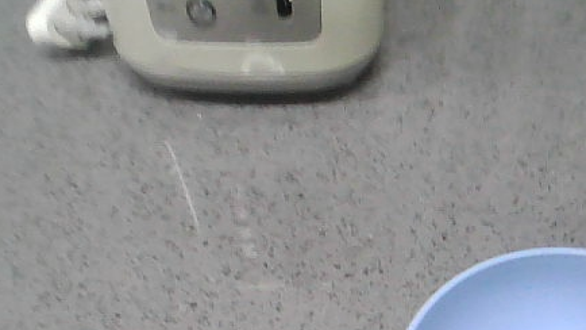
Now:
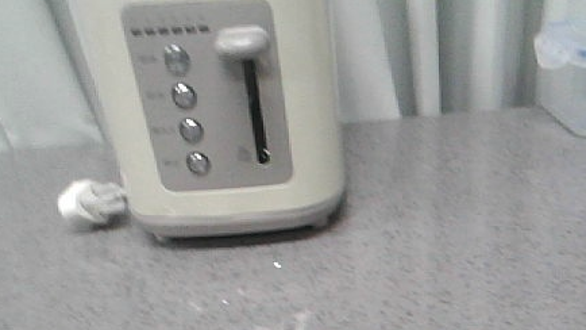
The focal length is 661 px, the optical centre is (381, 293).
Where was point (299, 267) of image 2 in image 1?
[319, 147]
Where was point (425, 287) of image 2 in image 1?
[467, 198]
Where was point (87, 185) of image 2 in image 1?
[61, 2]
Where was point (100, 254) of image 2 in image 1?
[81, 96]
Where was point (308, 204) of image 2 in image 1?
[335, 67]
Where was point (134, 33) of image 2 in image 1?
out of view
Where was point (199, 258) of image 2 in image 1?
[200, 119]
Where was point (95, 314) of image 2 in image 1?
[79, 193]
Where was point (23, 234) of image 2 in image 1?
out of view
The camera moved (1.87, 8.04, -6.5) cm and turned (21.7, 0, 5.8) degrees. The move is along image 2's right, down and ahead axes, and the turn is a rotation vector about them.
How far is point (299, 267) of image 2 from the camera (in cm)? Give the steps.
Same point in image 1: (319, 147)
Lens distortion: small
Without the rotation = (319, 147) rotated by (-21.7, 0, -5.8) degrees = (318, 407)
Parallax in y = 407 - 267 = 140 px
Pixels from centre = 407 - 293 = 114 px
Depth = (focal length · move down - pixels from centre · move ahead) / parallax = (661 · 8.04 - 114 · (-6.5)) / 140 = (5314.44 - (-741)) / 140 = 6055.44 / 140 = 43.3 cm
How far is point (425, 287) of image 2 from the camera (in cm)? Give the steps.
Same point in image 1: (467, 198)
Lens distortion: small
Without the rotation = (467, 198) rotated by (-21.7, 0, -5.8) degrees = (471, 443)
Parallax in y = 443 - 287 = 156 px
Pixels from centre = 443 - 293 = 150 px
Depth = (focal length · move down - pixels from centre · move ahead) / parallax = (661 · 8.04 - 150 · (-6.5)) / 156 = (5314.44 - (-975)) / 156 = 6289.44 / 156 = 40.3 cm
